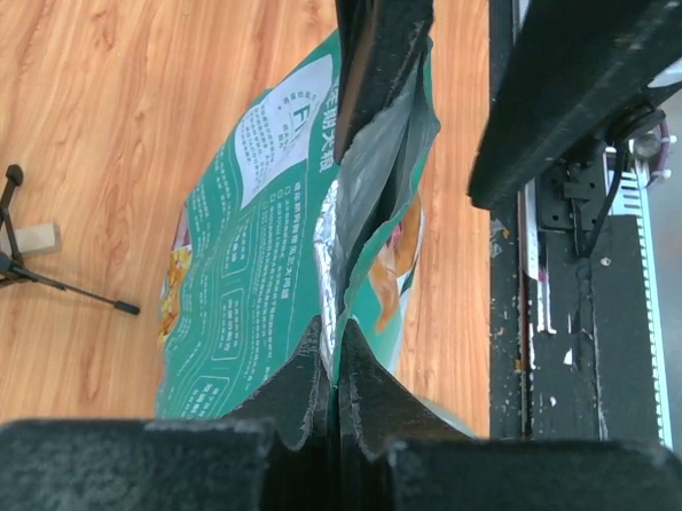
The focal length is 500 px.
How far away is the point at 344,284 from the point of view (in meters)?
0.11

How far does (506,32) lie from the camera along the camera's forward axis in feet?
1.91

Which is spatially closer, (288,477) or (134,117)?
(288,477)

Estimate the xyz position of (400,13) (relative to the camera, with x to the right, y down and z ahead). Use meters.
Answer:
(0.011, -0.044, 0.091)

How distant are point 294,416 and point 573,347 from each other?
45.5 cm

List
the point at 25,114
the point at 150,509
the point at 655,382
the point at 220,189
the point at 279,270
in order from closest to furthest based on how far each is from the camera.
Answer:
the point at 150,509 < the point at 279,270 < the point at 220,189 < the point at 655,382 < the point at 25,114

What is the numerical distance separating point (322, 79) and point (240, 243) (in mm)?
80

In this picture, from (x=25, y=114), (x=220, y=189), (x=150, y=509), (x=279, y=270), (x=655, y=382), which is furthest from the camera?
(x=25, y=114)

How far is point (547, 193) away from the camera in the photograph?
1.658 feet

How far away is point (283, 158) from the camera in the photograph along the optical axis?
0.707ft

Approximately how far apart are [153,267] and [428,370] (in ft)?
0.91

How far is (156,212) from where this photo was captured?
19.20 inches

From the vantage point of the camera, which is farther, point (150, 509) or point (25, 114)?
point (25, 114)

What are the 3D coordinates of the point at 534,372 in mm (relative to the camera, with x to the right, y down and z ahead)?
(180, 110, 458)

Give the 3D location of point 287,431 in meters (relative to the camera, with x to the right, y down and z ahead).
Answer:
(-0.007, 0.024, 0.068)

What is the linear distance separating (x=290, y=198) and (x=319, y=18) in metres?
0.44

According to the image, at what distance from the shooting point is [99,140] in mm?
508

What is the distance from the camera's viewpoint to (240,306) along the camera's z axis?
0.21 metres

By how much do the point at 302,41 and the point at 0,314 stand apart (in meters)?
0.41

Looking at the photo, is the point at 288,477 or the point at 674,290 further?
the point at 674,290

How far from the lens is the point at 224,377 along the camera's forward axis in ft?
0.68

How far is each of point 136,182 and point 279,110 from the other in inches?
12.46

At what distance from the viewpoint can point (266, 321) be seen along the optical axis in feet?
0.64
